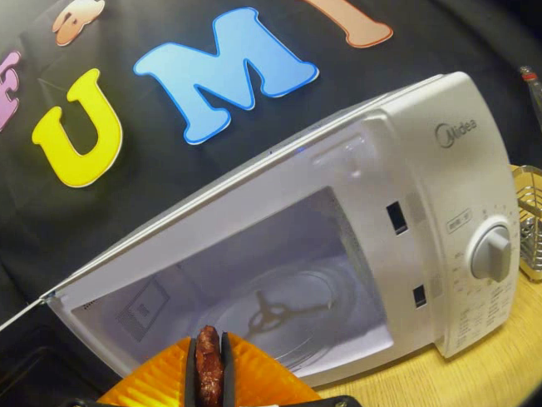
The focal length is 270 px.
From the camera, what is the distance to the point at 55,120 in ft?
1.76

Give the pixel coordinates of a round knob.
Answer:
(490, 251)

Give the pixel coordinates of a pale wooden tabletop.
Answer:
[467,393]

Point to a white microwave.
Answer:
(443, 193)

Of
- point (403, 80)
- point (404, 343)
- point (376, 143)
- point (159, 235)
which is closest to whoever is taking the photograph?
point (376, 143)

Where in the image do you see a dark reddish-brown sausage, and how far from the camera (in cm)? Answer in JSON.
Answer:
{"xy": [209, 368], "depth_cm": 9.1}

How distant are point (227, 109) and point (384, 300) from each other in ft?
1.63

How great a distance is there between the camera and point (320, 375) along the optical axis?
0.20m

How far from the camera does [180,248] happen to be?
158 millimetres

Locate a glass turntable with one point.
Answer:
(284, 314)

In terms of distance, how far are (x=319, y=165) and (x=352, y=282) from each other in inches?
8.75

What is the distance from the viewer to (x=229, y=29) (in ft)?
1.64

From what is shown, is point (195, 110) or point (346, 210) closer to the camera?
point (346, 210)

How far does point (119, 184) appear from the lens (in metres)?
0.56

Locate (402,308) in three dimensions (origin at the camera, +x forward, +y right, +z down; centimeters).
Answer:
(17.1, 10.2, 8.2)

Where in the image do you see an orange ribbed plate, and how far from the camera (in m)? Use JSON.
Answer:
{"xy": [160, 384], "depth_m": 0.073}

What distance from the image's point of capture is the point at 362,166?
13.9 centimetres

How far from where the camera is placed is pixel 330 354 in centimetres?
20.9

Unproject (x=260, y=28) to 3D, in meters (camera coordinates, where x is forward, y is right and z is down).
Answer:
(0.498, 0.007, -0.454)

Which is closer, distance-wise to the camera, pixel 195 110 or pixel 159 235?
pixel 159 235

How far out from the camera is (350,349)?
20.3 centimetres

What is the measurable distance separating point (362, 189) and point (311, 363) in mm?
185

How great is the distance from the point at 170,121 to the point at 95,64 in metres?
0.32
